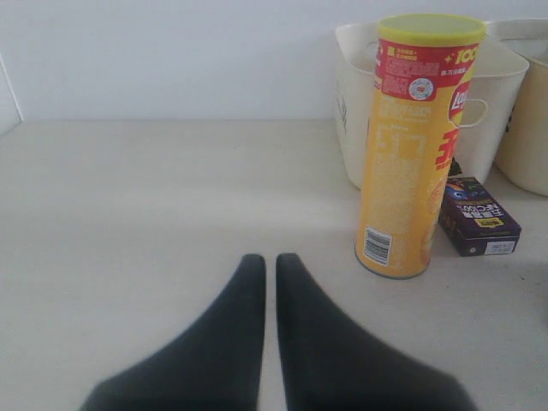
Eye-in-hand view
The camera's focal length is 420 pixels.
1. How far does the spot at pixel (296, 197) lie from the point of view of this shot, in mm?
Approximately 481 mm.
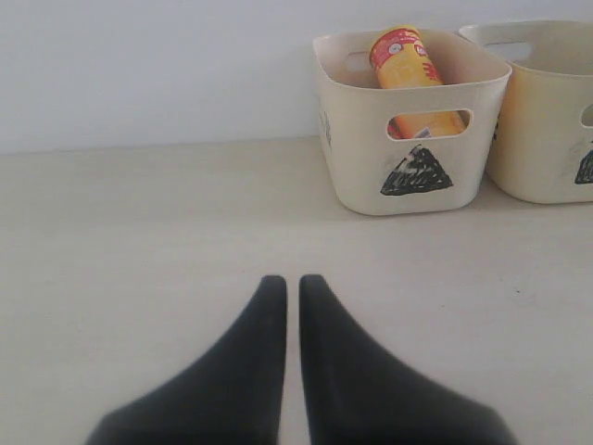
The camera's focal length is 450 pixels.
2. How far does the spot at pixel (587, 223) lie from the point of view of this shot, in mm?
Approximately 455 mm.
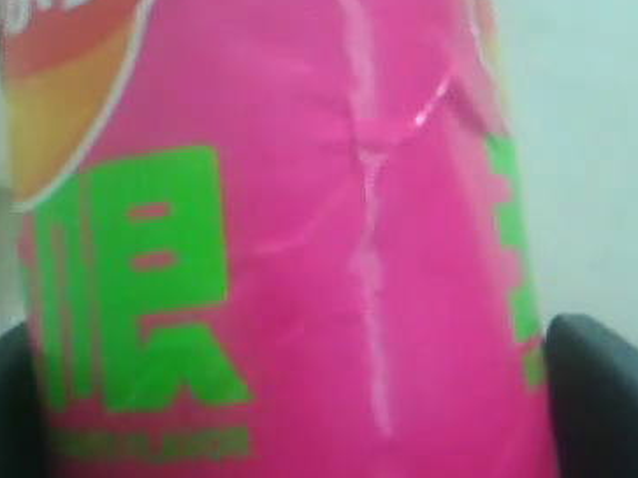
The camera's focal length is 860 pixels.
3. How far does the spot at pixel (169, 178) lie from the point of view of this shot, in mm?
Approximately 77 mm.
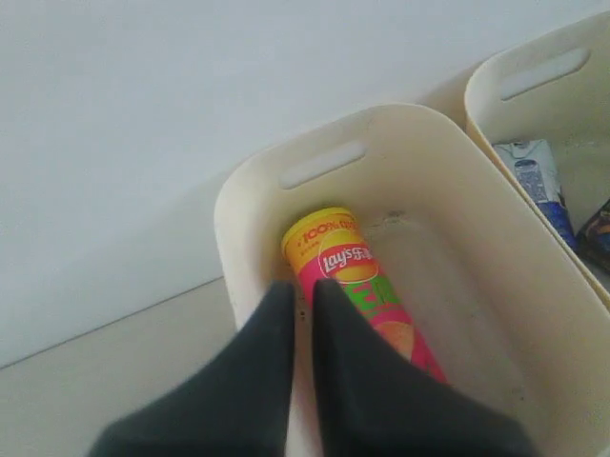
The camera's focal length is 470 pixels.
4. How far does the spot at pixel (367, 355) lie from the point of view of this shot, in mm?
Approximately 80 mm.
